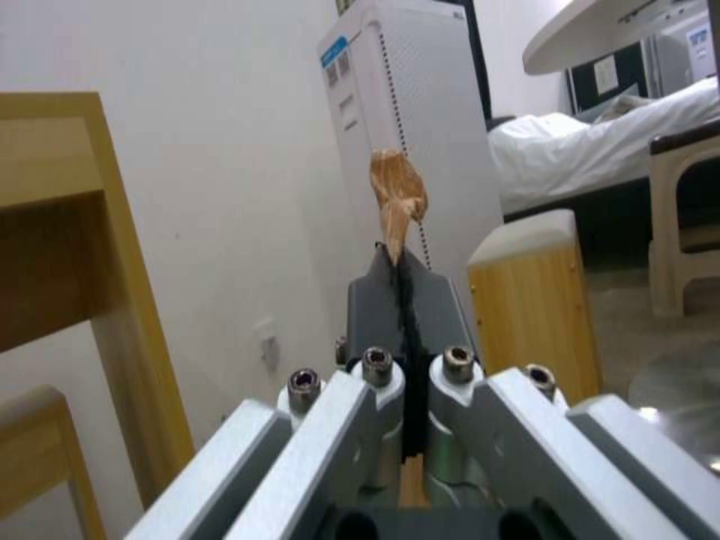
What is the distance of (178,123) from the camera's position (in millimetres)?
1266

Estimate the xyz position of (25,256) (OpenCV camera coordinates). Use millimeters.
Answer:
(-643, -19, 691)

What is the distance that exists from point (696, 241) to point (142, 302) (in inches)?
71.89

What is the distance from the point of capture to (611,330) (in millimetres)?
1366

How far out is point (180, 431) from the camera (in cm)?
52.6

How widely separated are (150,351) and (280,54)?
130.7 centimetres

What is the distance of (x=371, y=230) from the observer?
123.6 cm

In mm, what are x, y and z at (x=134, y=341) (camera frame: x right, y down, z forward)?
(-336, 80, 536)

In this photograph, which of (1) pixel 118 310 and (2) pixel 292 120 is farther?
(2) pixel 292 120

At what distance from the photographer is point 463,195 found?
1.343m

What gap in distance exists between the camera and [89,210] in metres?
0.576

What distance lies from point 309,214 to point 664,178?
1.403 meters

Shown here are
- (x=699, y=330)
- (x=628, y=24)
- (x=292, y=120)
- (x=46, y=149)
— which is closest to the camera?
(x=46, y=149)

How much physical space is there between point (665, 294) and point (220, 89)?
5.910 ft

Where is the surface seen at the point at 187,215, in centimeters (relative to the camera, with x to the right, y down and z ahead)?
(-60.3, -14.0, 126.0)

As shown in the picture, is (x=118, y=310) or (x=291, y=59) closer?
(x=118, y=310)

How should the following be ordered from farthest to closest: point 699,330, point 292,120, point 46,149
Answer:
point 292,120 → point 699,330 → point 46,149

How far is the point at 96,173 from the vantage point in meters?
0.518

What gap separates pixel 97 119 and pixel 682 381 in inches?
54.96

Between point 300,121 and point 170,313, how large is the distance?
31.72 inches

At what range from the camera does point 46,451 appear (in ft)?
1.843

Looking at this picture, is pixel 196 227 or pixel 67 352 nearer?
pixel 67 352

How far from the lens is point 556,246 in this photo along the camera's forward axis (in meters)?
0.841
